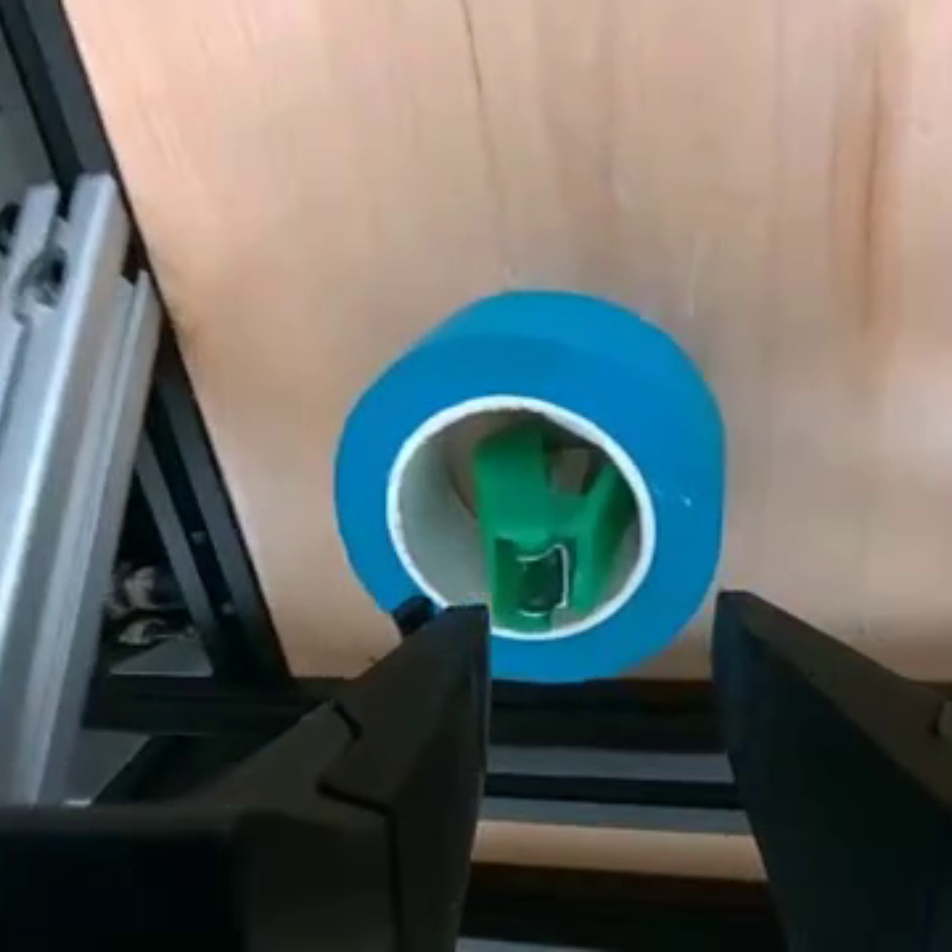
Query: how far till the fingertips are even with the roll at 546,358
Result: 21 mm ahead.
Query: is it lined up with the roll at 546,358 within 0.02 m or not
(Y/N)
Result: N
